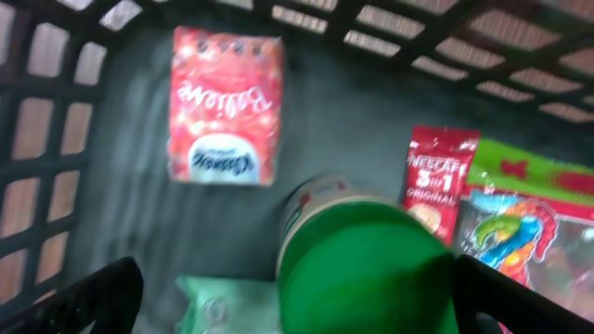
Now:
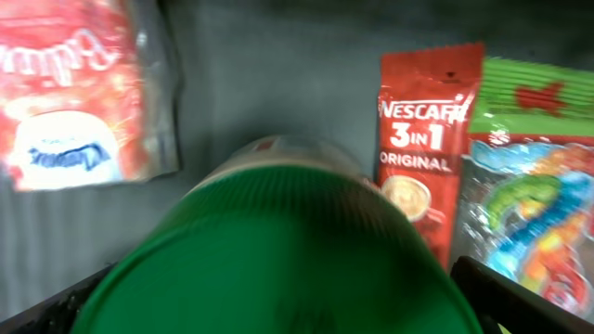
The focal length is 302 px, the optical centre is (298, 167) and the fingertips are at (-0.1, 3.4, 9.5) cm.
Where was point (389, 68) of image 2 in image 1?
[418, 134]
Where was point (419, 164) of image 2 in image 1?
[435, 198]
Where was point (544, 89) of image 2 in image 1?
[517, 163]
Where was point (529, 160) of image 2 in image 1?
[504, 206]
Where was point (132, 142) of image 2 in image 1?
[267, 160]
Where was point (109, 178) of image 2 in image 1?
[248, 181]
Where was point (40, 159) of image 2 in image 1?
[205, 162]
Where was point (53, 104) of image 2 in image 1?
[219, 128]
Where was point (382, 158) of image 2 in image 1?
[410, 191]
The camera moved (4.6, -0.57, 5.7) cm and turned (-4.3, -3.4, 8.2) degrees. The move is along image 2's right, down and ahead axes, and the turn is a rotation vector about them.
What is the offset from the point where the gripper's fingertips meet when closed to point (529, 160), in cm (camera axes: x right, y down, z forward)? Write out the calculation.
Match in image 1: (504, 206)
Lens distortion: small
Corrected for the turn = (504, 206) rotated by (4.3, 3.4, -8.2) degrees = (533, 152)
Disparity in y = 152 - 160 = -8 px, too small to triangulate
Depth ~ 9.9 cm
Right of the camera = (x - centre x) * depth / focal length = (529 - 298) * 9.9 / 302 = 7.6 cm
Down from the camera = (y - centre y) * depth / focal length = (160 - 167) * 9.9 / 302 = -0.2 cm
From the fingertips = (right, down, depth) - fingertips = (7.6, -0.2, 9.9) - (-0.1, 3.4, 9.5) = (7.7, -3.6, 0.4) cm
Between the fingers? no
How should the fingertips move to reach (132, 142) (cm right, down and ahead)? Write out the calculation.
Match in image 1: (267, 160)
Lens distortion: small
Corrected for the turn = (267, 160) rotated by (4.3, 3.4, -8.2) degrees = (283, 141)
Disparity in x = 283 - 132 = 151 px
Pixels from centre = 283 - 298 = -15 px
Depth = (focal length * move right - pixels from centre * move ahead) / disparity = (302 * 4.6 - (-15) * 5.7) / 151 = (1389.2 - (-85.5)) / 151 = 1474.7 / 151 = 9.8 cm
Right of the camera = (x - centre x) * depth / focal length = (132 - 298) * 9.8 / 302 = -5.4 cm
Down from the camera = (y - centre y) * depth / focal length = (142 - 167) * 9.8 / 302 = -0.8 cm
From the fingertips = (right, down, depth) - fingertips = (-5.4, -0.8, 9.8) - (-0.1, 3.4, 9.5) = (-5.3, -4.2, 0.3) cm
Between the fingers? no
